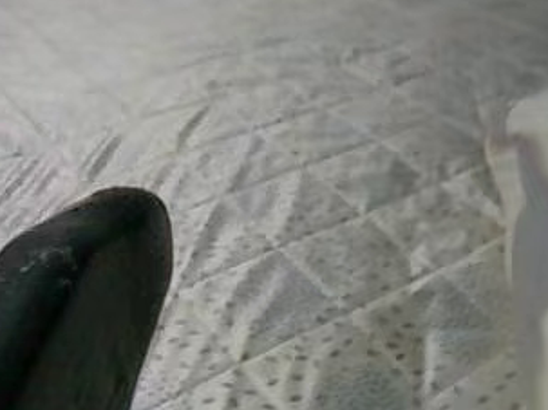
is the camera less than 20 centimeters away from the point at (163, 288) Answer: yes
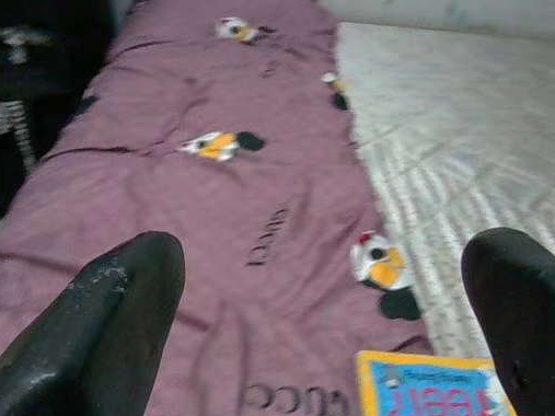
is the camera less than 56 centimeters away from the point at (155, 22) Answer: no
